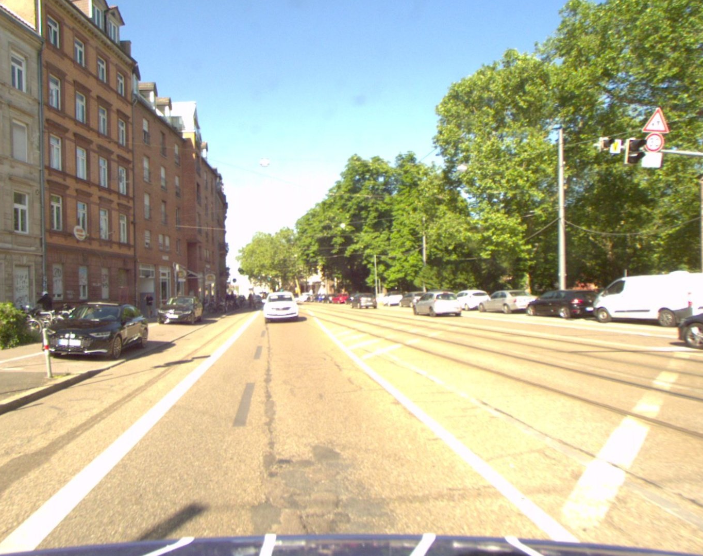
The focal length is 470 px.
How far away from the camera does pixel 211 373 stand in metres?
9.80

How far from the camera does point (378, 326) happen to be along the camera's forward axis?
22.5 m

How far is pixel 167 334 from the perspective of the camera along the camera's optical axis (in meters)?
19.0

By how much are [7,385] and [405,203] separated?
58.2 m

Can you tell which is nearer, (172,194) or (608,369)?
(608,369)

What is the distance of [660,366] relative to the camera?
36.1 ft

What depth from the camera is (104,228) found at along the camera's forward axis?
26.3 metres

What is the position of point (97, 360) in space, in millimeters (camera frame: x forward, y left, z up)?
(11348, 6762, -2181)

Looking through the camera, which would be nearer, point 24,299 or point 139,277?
point 24,299

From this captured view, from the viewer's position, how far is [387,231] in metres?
64.5

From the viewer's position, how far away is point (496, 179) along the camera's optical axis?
40.7 meters

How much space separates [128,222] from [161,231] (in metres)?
4.85

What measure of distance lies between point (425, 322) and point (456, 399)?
18077mm

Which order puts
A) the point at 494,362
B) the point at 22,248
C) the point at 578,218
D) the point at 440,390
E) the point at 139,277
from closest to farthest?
the point at 440,390, the point at 494,362, the point at 22,248, the point at 139,277, the point at 578,218

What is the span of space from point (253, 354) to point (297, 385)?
182 inches

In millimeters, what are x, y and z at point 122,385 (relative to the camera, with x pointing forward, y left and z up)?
(8660, 4612, -2131)

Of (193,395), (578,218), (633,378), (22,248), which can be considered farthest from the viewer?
(578,218)

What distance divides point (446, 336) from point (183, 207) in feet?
98.0

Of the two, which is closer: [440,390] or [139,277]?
[440,390]

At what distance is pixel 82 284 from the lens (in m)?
25.0

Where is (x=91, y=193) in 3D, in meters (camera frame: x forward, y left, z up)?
(25.95, 15.55, 5.09)

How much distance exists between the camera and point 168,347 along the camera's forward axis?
15583mm

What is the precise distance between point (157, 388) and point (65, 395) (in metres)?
1.62
